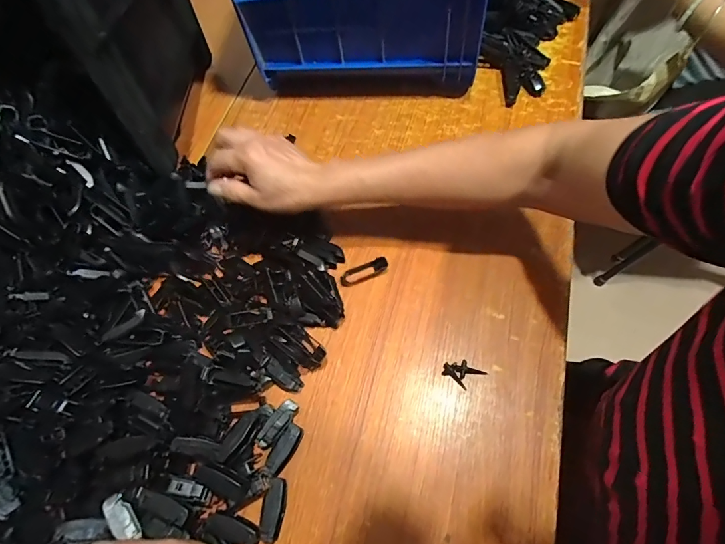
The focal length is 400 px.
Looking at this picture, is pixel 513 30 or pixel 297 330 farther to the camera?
pixel 513 30

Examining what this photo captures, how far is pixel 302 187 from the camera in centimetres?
39.8

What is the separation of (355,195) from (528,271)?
21.1 cm

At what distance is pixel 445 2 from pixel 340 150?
0.700 feet

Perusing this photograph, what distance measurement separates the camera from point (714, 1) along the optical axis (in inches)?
20.67

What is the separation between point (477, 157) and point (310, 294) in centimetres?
21.5

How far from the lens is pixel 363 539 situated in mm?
344

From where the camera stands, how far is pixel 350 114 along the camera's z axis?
578 mm

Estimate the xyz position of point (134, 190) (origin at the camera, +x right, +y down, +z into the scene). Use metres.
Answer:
(-0.259, -0.092, 0.449)

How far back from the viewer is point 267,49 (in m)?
0.535

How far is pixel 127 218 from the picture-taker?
456 mm

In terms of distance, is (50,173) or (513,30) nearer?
(50,173)

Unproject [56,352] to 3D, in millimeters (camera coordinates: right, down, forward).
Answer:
(-300, 79, 389)

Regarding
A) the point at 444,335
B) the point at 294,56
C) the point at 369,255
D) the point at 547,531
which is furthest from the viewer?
the point at 294,56

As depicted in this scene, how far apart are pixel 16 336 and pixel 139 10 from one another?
0.387m

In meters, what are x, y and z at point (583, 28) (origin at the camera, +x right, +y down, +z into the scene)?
(0.328, -0.360, 0.588)

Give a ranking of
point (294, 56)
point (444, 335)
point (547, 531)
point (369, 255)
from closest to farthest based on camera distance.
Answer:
1. point (547, 531)
2. point (444, 335)
3. point (369, 255)
4. point (294, 56)

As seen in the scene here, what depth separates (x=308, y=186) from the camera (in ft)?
1.306

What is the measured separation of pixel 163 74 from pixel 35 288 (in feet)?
0.961

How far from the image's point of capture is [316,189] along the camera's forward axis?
15.64 inches

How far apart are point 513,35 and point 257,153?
0.433 metres

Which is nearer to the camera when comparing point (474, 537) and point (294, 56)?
point (474, 537)

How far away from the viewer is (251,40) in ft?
1.712
